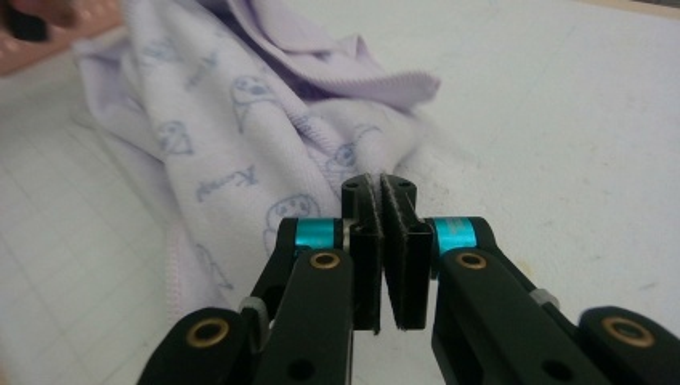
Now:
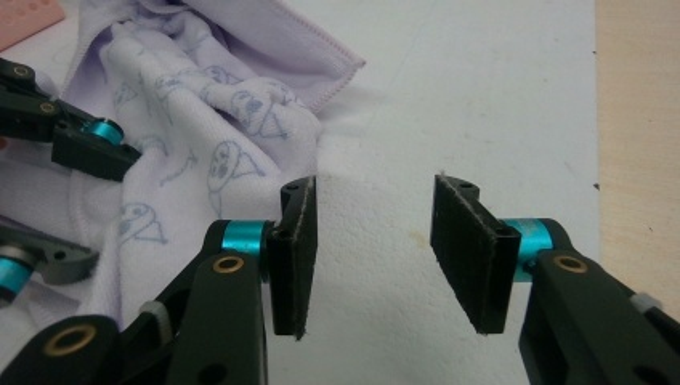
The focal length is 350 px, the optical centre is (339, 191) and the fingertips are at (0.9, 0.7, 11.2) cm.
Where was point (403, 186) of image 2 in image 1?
[516, 216]
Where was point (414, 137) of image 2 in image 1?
[532, 170]
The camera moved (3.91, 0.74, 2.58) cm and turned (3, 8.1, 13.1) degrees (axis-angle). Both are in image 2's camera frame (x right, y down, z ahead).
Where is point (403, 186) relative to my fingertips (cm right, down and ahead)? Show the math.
Match in image 1: (516, 216)
Lens distortion: small
Corrected for the turn = (516, 216) rotated by (-3, -8.1, -13.1) degrees = (461, 199)
Disparity in x = 461 − 403 = 58 px
Pixels from centre = 461 − 339 = 122 px
Depth = (focal length × move right − pixels from centre × move ahead) ÷ disparity = (350 × 3.91 − 122 × 2.58) ÷ 58 = (1368.5 − 314.76) ÷ 58 = 1053.74 ÷ 58 = 18.2 cm
Right of the camera = (x − centre x) × depth ÷ focal length = (403 − 339) × 18.2 ÷ 350 = 3.3 cm
Down from the camera = (y − centre y) × depth ÷ focal length = (186 − 191) × 18.2 ÷ 350 = -0.3 cm
Offset = (right, down, depth) − fingertips = (3.3, -0.3, 18.2) − (0.9, 0.7, 11.2) = (2.4, -1.0, 7.0) cm
Would closing now pinch that exact spot? no
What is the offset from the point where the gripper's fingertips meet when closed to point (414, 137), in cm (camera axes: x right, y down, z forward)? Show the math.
Match in image 1: (532, 170)
Lens distortion: small
Corrected for the turn = (532, 170) rotated by (-3, -8.1, -13.1) degrees = (465, 154)
Disparity in x = 465 − 414 = 51 px
Pixels from centre = 465 − 339 = 126 px
Depth = (focal length × move right − pixels from centre × move ahead) ÷ disparity = (350 × 3.91 − 126 × 2.58) ÷ 51 = (1368.5 − 325.08) ÷ 51 = 1043.42 ÷ 51 = 20.5 cm
Right of the camera = (x − centre x) × depth ÷ focal length = (414 − 339) × 20.5 ÷ 350 = 4.4 cm
Down from the camera = (y − centre y) × depth ÷ focal length = (137 − 191) × 20.5 ÷ 350 = -3.2 cm
Offset = (right, down, depth) − fingertips = (4.4, -3.2, 20.5) − (0.9, 0.7, 11.2) = (3.5, -3.9, 9.3) cm
Would closing now pinch that exact spot? no
